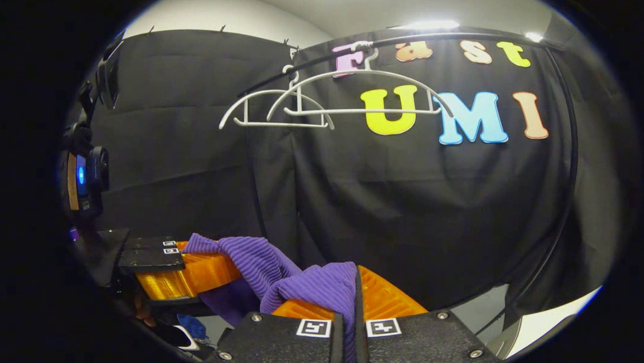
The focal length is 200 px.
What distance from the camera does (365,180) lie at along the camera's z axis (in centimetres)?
100.2

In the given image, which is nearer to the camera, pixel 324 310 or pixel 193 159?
pixel 324 310

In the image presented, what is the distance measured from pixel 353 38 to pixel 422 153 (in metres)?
1.021

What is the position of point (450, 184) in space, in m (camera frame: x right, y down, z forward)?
(0.583, 0.020, 0.747)

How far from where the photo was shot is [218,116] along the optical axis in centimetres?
88.3

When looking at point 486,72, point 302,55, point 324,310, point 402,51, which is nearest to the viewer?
point 324,310

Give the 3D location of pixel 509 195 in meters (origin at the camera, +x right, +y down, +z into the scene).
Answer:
(0.855, 0.081, 0.584)

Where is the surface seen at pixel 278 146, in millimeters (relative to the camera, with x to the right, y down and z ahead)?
(-279, -245, 1184)

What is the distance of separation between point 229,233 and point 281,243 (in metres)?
0.385

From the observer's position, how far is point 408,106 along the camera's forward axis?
2.829 feet

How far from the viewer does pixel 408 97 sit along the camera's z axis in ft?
2.803

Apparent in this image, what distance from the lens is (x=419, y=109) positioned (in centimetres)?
82.2

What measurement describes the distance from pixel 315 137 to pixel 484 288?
5.253 ft

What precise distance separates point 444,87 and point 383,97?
0.348 m

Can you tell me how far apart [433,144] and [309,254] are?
1.120 metres

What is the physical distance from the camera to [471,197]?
2.273 feet

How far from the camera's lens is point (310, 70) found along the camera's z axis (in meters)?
1.164

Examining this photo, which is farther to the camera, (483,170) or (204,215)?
(204,215)

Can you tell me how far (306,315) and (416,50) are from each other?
131.3cm

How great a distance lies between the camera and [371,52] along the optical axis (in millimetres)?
321

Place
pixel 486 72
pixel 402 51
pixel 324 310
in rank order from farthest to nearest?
pixel 402 51 → pixel 486 72 → pixel 324 310

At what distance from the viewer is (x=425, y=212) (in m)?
0.826

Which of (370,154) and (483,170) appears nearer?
(483,170)
